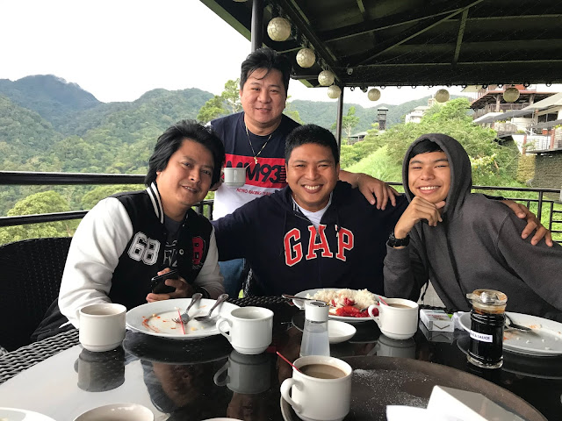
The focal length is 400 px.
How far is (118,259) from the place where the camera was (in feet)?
4.85

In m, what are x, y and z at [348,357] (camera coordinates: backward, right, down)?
(-0.96, 0.16, 0.35)

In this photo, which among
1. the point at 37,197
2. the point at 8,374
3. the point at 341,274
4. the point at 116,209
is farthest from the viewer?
the point at 37,197

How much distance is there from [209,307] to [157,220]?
0.47 metres

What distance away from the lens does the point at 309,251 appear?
6.36 ft

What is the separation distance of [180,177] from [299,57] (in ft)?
10.1

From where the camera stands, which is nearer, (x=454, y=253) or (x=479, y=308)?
(x=479, y=308)

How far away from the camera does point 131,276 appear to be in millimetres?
1516

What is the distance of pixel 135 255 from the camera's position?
1504 mm

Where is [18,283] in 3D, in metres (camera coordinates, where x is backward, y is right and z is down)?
(-1.39, -0.92, 0.26)

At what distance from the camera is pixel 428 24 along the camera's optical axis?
474 centimetres

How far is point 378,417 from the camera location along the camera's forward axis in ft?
2.41

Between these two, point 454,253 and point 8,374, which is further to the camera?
point 454,253

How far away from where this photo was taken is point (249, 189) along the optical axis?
239 centimetres

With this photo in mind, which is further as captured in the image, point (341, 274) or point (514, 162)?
point (514, 162)

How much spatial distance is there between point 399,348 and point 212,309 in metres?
0.54

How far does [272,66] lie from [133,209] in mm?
1271

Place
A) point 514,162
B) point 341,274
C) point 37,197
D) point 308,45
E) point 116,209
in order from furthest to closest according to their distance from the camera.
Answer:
point 514,162 → point 37,197 → point 308,45 → point 341,274 → point 116,209

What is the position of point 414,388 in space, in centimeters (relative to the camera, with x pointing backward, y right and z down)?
(-83, 28, 37)

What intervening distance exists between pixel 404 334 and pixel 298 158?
3.36 feet

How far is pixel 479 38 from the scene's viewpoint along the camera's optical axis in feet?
17.9

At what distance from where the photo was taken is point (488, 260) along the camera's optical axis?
1.65m

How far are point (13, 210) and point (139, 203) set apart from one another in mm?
16046
